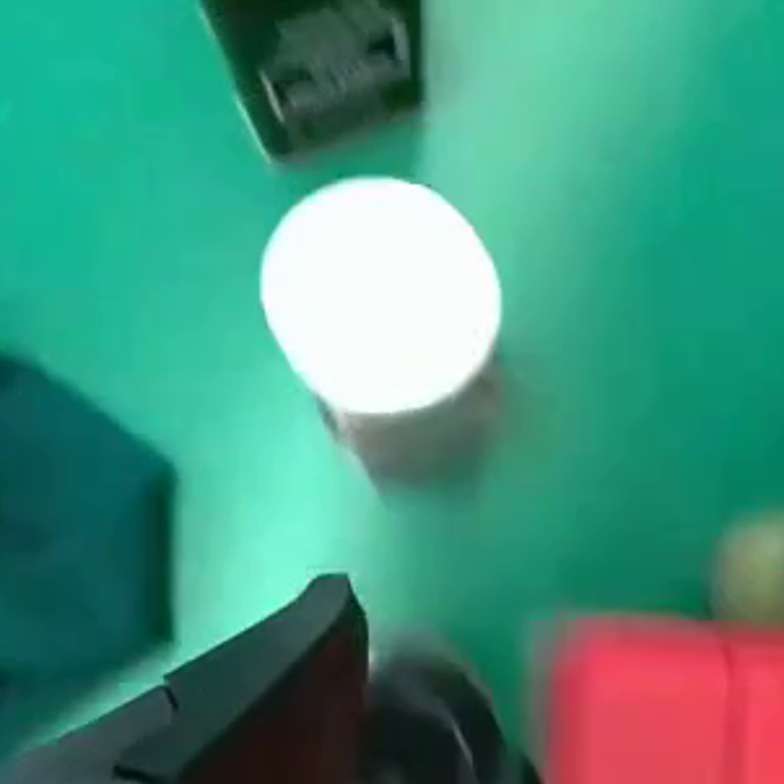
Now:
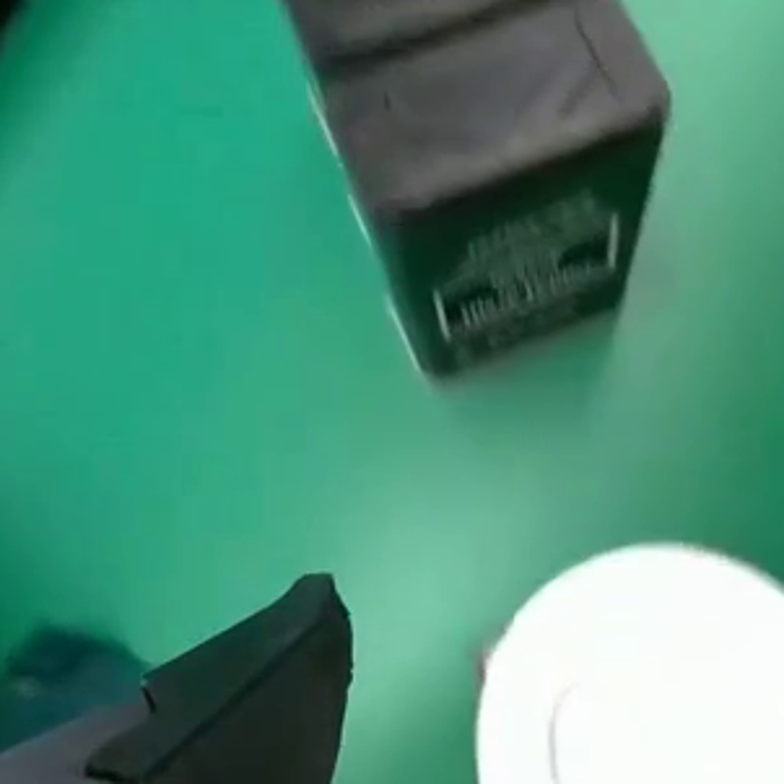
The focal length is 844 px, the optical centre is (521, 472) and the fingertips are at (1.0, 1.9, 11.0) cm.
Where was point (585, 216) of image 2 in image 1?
[372, 12]
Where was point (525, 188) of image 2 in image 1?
out of view
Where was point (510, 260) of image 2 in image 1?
[317, 47]
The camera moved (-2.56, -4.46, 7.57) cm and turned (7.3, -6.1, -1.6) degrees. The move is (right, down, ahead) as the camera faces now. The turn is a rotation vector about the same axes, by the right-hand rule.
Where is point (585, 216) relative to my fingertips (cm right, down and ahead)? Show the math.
Match in image 1: (372, 12)
Lens distortion: small
Corrected for the turn = (372, 12) rotated by (-7.3, 6.1, 1.6) degrees = (480, 145)
Shift in x = 480 - 585 = -105 px
Pixels from centre = 480 - 521 = -41 px
Depth = (focal length * move right - pixels from centre * move ahead) / shift = (844 * (-2.56) - (-41) * 7.57) / (-105) = (-2160.64 - (-310.37)) / (-105) = -1850.27 / (-105) = 17.6 cm
Right of the camera = (x - centre x) * depth / focal length = (585 - 521) * 17.6 / 844 = 1.3 cm
Down from the camera = (y - centre y) * depth / focal length = (216 - 472) * 17.6 / 844 = -5.3 cm
From the fingertips = (right, down, depth) - fingertips = (1.3, -5.3, 17.6) - (1.0, 1.9, 11.0) = (0.3, -7.2, 6.6) cm
Between the fingers? no
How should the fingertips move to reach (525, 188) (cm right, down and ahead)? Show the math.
Match in image 1: out of view, so can't triangulate
Estimated depth: about 15.0 cm
Right of the camera = (x - centre x) * depth / focal length = (525 - 521) * 15.0 / 844 = 0.1 cm
Down from the camera = (y - centre y) * depth / focal length = (188 - 472) * 15.0 / 844 = -5.0 cm
From the fingertips = (right, down, depth) - fingertips = (0.1, -5.0, 15.0) - (1.0, 1.9, 11.0) = (-0.9, -6.9, 4.0) cm
Between the fingers? no
